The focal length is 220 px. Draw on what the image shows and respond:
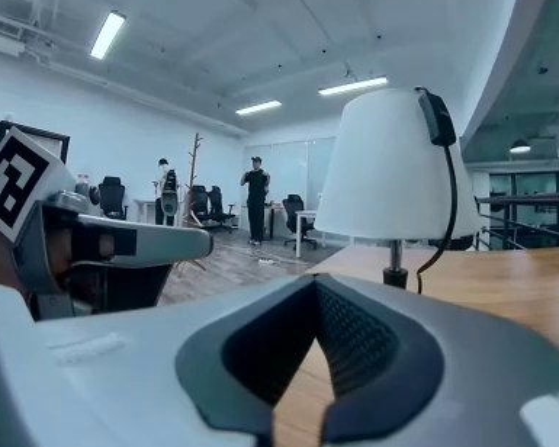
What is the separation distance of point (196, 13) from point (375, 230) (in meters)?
4.032

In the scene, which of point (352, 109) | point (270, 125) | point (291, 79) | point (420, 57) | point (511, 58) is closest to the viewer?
point (352, 109)

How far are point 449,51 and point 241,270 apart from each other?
15.766 ft

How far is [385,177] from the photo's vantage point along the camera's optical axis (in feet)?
0.614

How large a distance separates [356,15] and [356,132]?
138.71 inches

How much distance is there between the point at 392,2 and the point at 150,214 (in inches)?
214.86

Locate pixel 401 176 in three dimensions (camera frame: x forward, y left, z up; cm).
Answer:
(17.9, -11.2, 4.0)

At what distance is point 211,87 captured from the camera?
4564 mm

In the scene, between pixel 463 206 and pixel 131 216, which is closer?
pixel 463 206

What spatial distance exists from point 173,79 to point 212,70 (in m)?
0.884

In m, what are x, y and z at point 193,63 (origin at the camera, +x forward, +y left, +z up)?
(3.738, 1.945, 3.199)

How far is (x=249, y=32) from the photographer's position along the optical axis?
2768 millimetres

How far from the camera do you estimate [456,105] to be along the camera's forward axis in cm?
292.5

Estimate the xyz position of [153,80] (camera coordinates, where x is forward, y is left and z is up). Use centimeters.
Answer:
(374.3, 278.6, 277.8)

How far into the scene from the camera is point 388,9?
6.034 ft

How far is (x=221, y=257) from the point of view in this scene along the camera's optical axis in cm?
347.5

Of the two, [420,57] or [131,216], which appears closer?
[420,57]

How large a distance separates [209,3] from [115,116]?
283.3 centimetres

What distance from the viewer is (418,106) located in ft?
0.569

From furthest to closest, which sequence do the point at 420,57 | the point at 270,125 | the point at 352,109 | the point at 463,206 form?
the point at 270,125 > the point at 420,57 > the point at 352,109 > the point at 463,206

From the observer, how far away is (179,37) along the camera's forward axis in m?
2.897

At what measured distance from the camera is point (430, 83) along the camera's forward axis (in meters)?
3.006

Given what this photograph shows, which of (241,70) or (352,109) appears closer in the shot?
(352,109)
